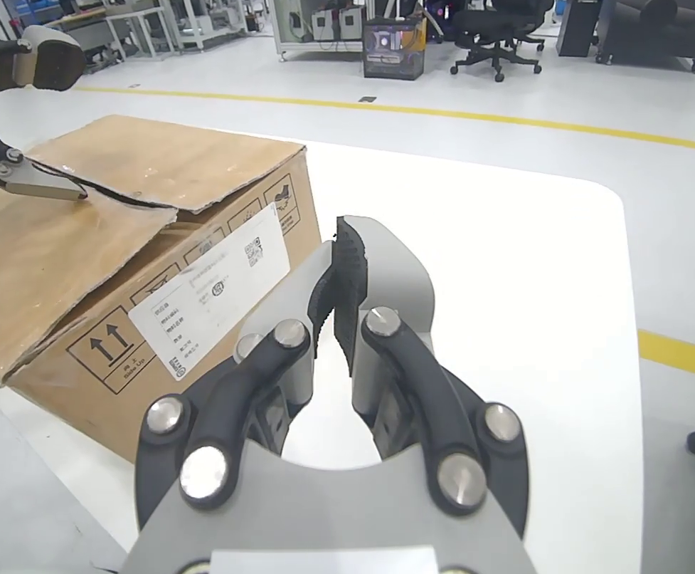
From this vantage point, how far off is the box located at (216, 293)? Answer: 25.5 cm
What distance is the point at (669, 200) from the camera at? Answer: 138.4 cm
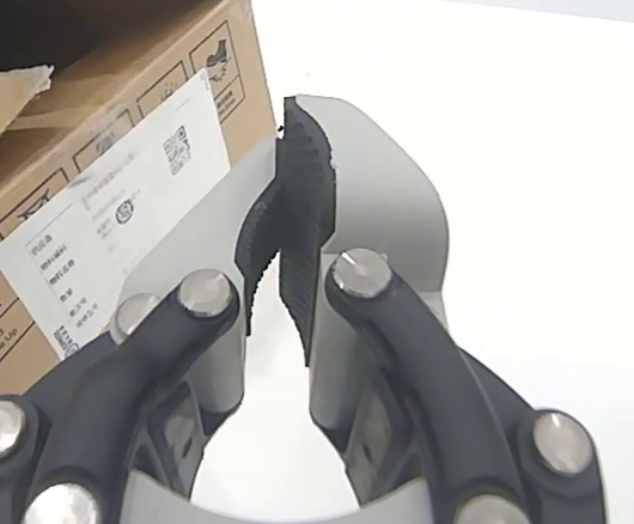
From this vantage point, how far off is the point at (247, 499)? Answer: 29.1 cm
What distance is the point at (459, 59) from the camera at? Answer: 48.1 cm
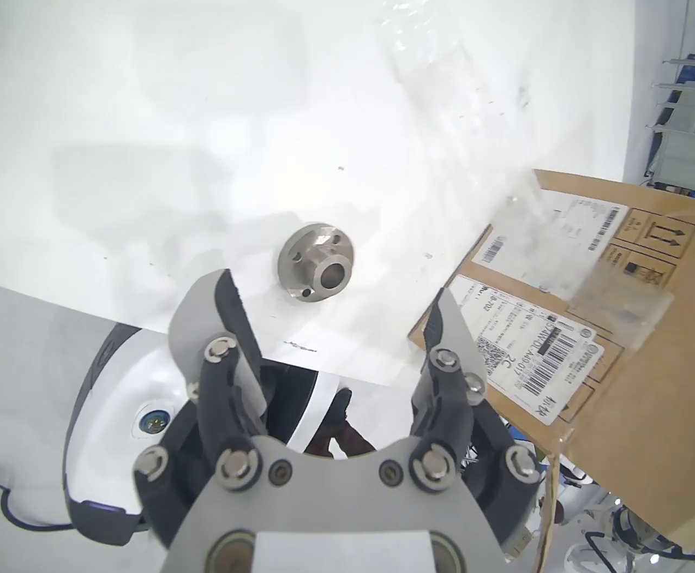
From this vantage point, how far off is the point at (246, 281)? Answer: 16.4 cm
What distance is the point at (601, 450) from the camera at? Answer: 17.3 cm
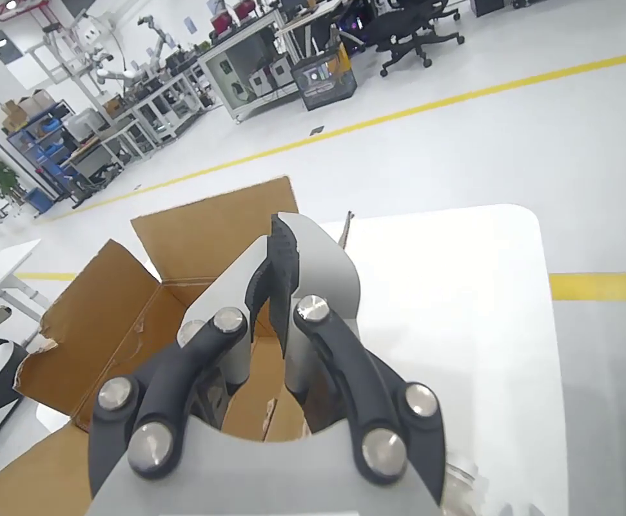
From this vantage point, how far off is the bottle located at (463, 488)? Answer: 32.1 cm
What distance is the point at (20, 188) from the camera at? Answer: 502.7 cm
